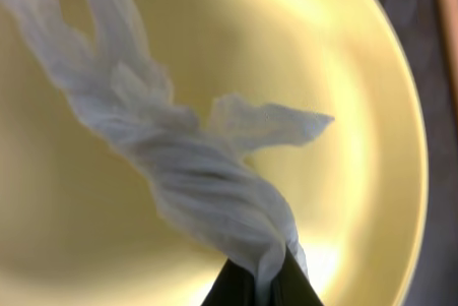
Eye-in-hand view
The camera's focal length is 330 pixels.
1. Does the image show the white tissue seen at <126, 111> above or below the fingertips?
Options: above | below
above
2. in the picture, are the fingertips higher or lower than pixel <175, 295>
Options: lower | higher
higher
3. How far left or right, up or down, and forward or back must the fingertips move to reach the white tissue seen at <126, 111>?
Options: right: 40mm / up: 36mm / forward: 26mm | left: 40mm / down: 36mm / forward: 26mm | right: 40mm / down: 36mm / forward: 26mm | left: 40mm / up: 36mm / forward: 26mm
left: 40mm / up: 36mm / forward: 26mm
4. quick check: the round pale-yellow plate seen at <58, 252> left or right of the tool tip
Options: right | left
left
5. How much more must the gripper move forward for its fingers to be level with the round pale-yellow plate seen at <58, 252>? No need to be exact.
6mm
